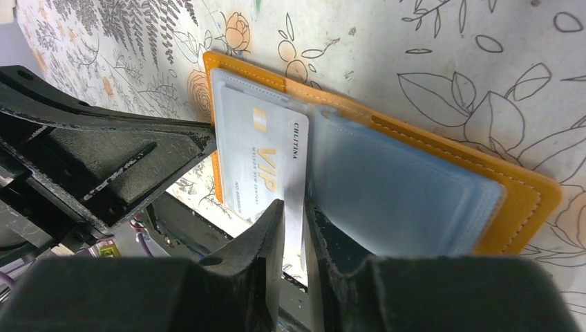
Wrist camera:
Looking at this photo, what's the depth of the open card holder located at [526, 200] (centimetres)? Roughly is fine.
The z-distance from the camera to the open card holder located at [526, 200] is 9 centimetres.

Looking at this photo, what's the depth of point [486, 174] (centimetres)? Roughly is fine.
The z-distance from the camera to point [486, 174] is 9 centimetres.

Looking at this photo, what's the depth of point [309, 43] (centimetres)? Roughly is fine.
The z-distance from the camera to point [309, 43] is 12 centimetres.

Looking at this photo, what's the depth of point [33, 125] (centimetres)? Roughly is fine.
The z-distance from the camera to point [33, 125] is 15 centimetres.

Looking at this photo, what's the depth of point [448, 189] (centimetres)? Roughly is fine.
The z-distance from the camera to point [448, 189] is 9 centimetres.

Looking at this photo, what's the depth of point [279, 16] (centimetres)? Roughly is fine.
The z-distance from the camera to point [279, 16] is 12 centimetres.

